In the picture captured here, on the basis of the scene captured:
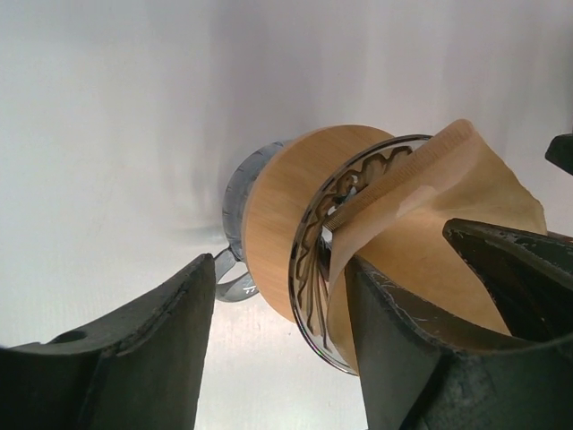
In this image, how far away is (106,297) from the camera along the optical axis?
287mm

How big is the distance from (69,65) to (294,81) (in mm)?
156

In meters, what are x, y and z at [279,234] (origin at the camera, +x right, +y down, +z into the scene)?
(-0.004, 0.010, 0.206)

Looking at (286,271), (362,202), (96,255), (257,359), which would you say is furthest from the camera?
(257,359)

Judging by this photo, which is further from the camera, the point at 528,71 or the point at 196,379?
the point at 528,71

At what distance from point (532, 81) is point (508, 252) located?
318 mm

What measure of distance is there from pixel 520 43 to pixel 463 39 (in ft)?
0.217

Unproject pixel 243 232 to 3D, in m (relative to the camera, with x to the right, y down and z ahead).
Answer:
(-0.023, 0.009, 0.206)

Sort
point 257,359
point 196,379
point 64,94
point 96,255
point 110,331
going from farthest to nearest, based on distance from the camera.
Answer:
point 257,359
point 96,255
point 64,94
point 196,379
point 110,331

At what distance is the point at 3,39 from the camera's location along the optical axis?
23.6 centimetres

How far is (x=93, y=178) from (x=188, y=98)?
0.088 metres

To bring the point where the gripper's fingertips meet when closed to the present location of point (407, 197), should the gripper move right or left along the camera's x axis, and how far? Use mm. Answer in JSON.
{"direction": "right", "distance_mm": 46}

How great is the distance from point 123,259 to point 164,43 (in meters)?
0.158

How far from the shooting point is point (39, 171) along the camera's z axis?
25.7cm

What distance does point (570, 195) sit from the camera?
41.7cm

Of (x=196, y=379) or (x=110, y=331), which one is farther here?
(x=196, y=379)

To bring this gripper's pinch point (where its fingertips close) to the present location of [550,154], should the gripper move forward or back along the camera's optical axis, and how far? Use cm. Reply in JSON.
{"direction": "forward", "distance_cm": 3.6}

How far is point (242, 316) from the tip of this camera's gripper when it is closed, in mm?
192

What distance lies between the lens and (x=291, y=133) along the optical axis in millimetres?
306

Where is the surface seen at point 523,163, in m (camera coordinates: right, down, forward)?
(0.239, -0.052, 0.387)

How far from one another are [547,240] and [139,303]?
127 mm

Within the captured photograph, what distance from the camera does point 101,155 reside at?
0.876 feet

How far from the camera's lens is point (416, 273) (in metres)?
0.175

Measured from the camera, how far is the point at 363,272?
0.395 feet

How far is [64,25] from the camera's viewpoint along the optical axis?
24.4cm

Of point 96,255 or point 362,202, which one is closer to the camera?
point 362,202

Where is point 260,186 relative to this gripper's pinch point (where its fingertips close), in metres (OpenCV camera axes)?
(-0.011, -0.033, 0.049)
